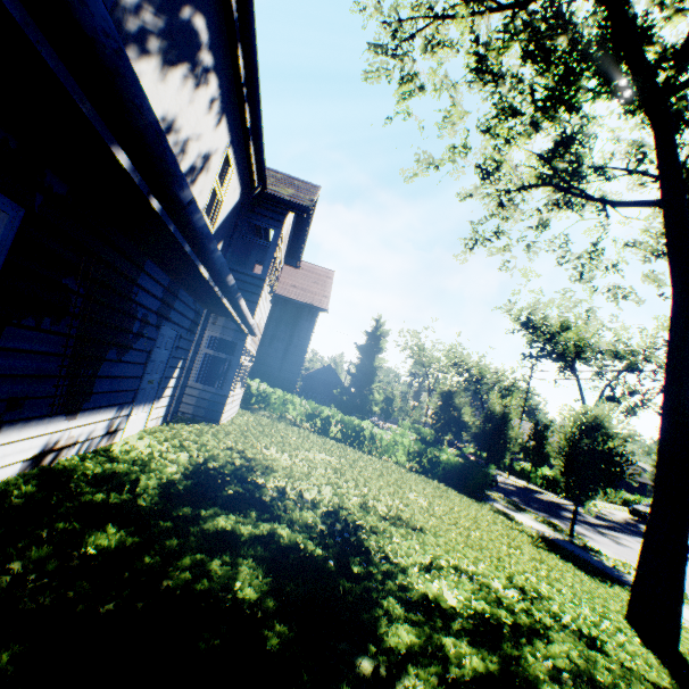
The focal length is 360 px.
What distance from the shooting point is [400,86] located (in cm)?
1565

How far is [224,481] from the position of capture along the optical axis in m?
5.65

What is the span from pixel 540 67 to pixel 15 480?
15613 millimetres

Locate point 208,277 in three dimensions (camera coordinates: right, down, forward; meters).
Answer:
(-1.68, -0.82, 4.51)

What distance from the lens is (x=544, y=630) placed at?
16.1 ft

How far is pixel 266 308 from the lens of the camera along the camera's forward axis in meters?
13.2

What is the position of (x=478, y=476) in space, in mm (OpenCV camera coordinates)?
(7245, 7188, 19711)

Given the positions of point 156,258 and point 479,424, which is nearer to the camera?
point 156,258

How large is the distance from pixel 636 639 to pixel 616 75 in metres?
12.6

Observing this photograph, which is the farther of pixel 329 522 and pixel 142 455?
pixel 329 522

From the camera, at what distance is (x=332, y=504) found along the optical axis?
23.1ft

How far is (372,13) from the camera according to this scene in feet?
46.9

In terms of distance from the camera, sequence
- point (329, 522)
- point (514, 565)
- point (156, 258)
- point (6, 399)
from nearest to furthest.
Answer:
point (6, 399)
point (156, 258)
point (329, 522)
point (514, 565)

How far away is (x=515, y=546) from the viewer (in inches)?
424

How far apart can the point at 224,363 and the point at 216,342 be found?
0.64m

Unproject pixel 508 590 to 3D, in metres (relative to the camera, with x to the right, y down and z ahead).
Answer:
(2.83, 4.24, 6.24)

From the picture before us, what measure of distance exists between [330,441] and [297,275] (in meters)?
13.8

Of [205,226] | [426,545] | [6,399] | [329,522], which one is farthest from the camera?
[426,545]

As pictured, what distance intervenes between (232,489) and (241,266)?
11054 mm

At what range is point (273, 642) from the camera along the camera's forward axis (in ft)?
8.96

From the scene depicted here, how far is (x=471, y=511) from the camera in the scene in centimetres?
1401

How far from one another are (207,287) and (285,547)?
3.48 metres
